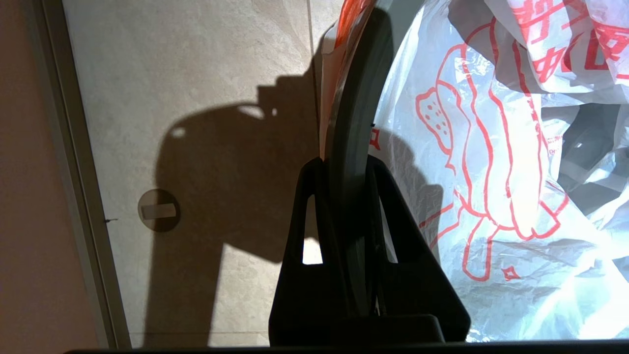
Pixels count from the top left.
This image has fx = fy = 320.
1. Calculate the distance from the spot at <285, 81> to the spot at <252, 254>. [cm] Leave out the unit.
22.9
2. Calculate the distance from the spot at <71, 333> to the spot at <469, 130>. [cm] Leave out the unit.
53.0
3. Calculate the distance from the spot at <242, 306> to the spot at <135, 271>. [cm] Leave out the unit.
16.1
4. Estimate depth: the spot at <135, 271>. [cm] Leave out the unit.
45.1
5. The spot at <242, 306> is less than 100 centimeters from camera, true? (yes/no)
Yes.
